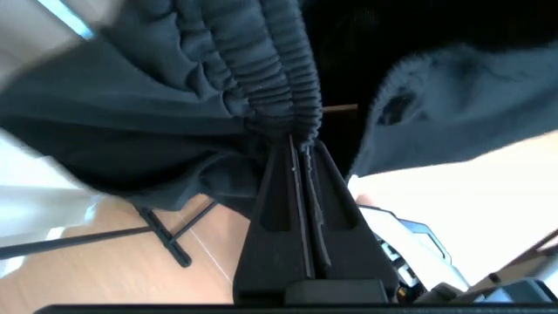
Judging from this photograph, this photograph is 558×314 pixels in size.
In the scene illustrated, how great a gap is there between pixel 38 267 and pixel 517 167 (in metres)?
2.099

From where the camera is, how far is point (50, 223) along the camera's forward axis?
1.039 metres

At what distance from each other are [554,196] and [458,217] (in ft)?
1.385

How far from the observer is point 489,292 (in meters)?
0.344

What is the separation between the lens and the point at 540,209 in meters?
1.192

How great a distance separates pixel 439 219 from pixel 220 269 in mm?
950

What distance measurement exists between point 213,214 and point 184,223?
0.128 metres

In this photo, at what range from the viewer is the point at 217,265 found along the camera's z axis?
116.3 centimetres

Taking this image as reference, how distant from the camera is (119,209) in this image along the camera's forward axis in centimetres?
121.5

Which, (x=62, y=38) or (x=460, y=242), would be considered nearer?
(x=62, y=38)

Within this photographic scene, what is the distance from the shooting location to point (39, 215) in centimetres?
96.3

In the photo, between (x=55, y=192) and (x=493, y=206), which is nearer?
(x=55, y=192)

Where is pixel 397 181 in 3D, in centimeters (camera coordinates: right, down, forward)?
(52.7, 10.6, 123.2)

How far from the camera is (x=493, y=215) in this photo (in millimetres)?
1194

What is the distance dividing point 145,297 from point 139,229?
31.1cm

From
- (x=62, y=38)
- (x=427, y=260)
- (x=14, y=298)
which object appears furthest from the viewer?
(x=14, y=298)

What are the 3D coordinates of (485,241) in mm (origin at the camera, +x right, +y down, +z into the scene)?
(878, 351, 1176)

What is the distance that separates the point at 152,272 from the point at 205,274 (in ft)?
0.731

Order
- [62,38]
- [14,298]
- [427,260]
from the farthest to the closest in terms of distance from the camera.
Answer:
1. [14,298]
2. [427,260]
3. [62,38]

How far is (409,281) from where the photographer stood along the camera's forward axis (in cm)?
94.3

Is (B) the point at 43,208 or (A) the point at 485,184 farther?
(A) the point at 485,184

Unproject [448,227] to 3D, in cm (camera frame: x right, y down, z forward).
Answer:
(73.2, 29.6, 119.3)

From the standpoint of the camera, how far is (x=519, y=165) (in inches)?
48.46
